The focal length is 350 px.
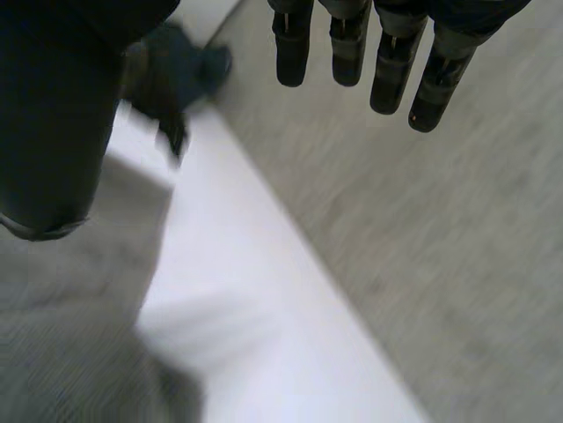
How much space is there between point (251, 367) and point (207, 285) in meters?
0.12

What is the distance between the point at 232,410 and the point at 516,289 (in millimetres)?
514

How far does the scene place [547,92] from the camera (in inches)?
22.72

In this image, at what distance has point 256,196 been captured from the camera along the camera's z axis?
76.5 centimetres

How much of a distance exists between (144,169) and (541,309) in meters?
0.68

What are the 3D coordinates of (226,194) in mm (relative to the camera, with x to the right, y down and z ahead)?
(-99, -27, 664)

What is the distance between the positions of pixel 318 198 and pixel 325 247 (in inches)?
4.32

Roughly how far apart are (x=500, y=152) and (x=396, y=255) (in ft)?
0.85

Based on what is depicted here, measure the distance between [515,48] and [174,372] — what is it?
73.1cm

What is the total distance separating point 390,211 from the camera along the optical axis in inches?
27.62

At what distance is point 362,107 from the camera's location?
740mm

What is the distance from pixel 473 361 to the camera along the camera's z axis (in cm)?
61.3

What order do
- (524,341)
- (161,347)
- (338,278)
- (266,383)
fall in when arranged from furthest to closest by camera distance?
(338,278) > (524,341) > (266,383) > (161,347)

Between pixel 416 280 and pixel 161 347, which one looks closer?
pixel 161 347

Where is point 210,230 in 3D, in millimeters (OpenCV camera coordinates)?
(-106, 34, 543)

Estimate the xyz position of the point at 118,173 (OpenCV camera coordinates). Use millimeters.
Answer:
(-218, -48, 470)

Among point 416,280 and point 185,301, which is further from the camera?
point 416,280

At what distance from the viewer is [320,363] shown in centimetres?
52.3

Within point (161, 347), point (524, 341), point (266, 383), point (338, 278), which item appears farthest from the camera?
point (338, 278)

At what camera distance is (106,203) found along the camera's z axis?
417 millimetres

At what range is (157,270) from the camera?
0.41 m

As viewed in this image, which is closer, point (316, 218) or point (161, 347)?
point (161, 347)

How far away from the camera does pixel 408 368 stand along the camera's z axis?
66.8 centimetres
